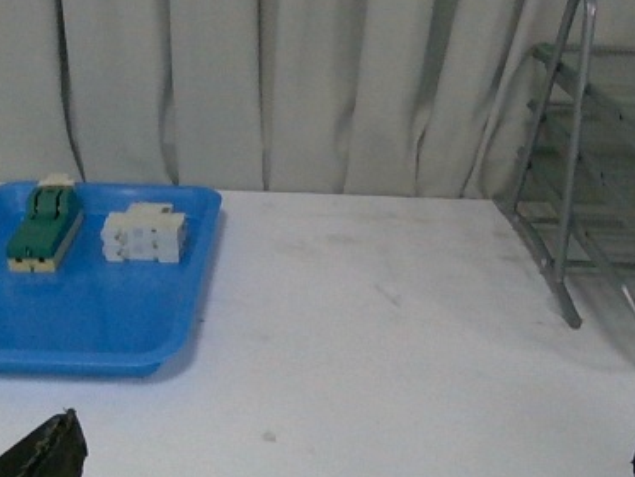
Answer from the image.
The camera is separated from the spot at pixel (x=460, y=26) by seven hundred twenty millimetres.
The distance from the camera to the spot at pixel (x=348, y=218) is seven hundred seventy-nine millimetres.
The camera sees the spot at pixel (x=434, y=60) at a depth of seven hundred fifty-five millimetres.
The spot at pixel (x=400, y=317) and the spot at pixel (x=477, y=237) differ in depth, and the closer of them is the spot at pixel (x=400, y=317).
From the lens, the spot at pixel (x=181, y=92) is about seven hundred fifty-six millimetres away.
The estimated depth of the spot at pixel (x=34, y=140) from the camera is seven hundred ninety-two millimetres.
